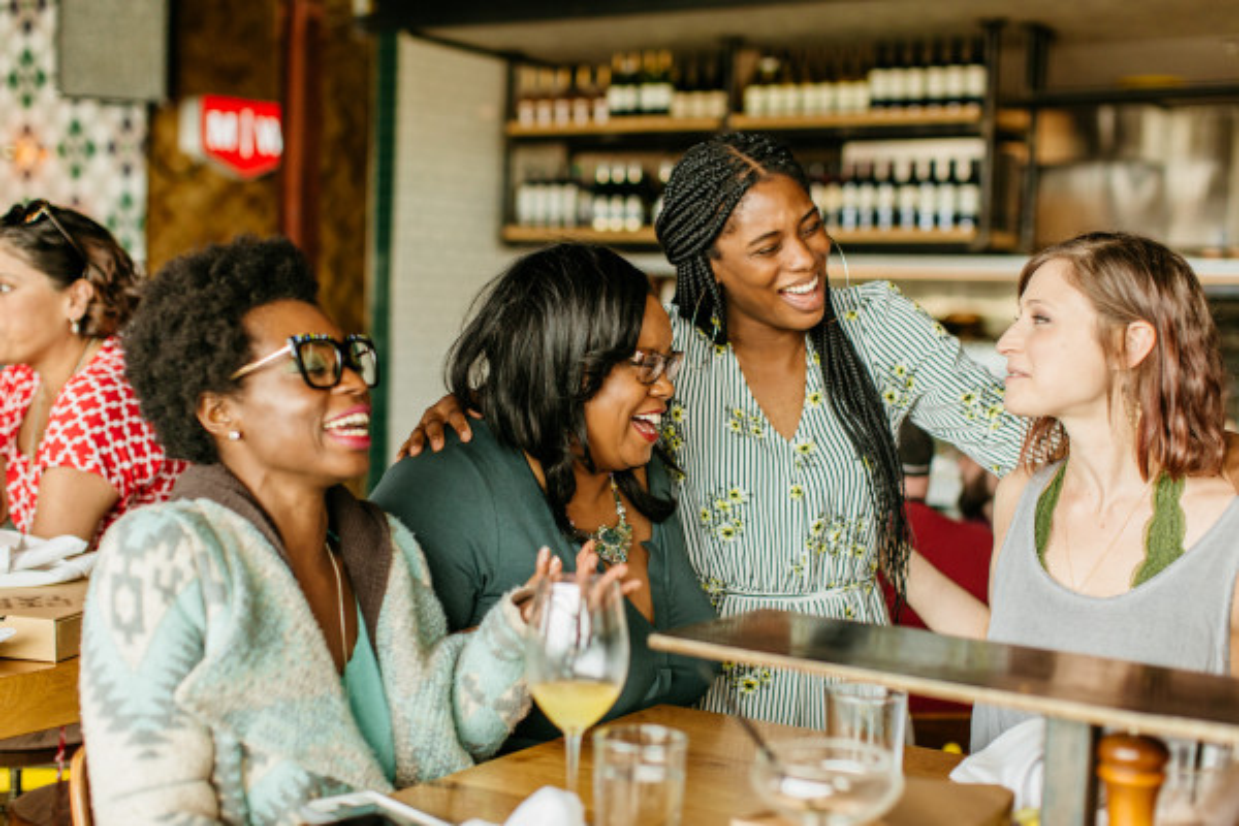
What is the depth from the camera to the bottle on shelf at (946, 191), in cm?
578.5
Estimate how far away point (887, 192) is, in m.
5.980
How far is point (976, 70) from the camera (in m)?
5.672
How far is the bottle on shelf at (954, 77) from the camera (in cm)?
571.9
